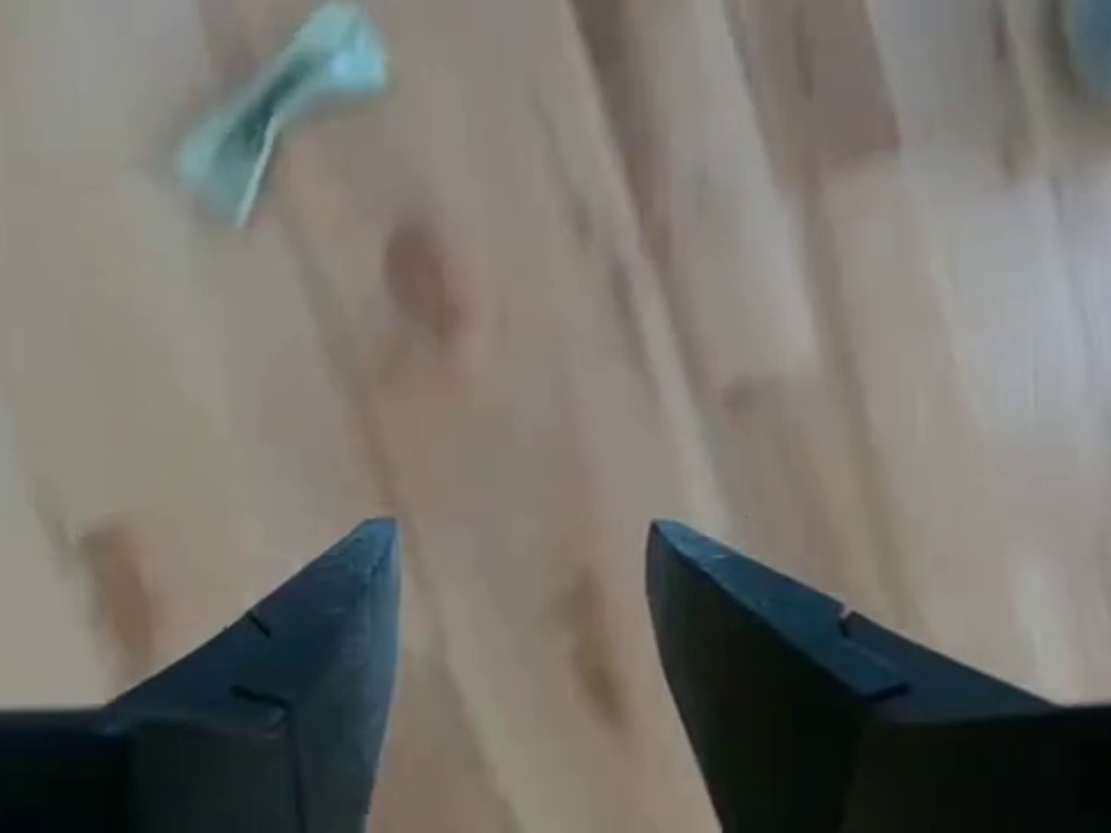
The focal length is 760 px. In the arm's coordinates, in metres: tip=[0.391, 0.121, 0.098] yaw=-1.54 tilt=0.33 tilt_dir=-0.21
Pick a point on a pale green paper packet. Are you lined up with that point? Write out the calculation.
Pale green paper packet: pixel (327, 70)
Spot straight below the gripper: (470, 468)
Gap right in the picture ≈ -0.038 m
Gap up in the picture ≈ 0.106 m
Picture right, in the arm's axes = (cos(yaw), sin(yaw)) = (cos(-1.54), sin(-1.54)) = (0.031, -1.000)
Picture up, in the arm's axes = (-sin(yaw), cos(yaw)) = (1.000, 0.031)
Move = gap right · picture right + gap up · picture up = -0.038 · (0.031, -1.000) + 0.106 · (1.000, 0.031) = (0.105, 0.041) m
Goal = tip + move = (0.391, 0.121) + (0.105, 0.041) = (0.496, 0.162) m
Length of the move = √(0.105² + 0.041²) = 0.113 m
Lined up (within 0.02 m)? 0.113 ≥ 0.02, so no
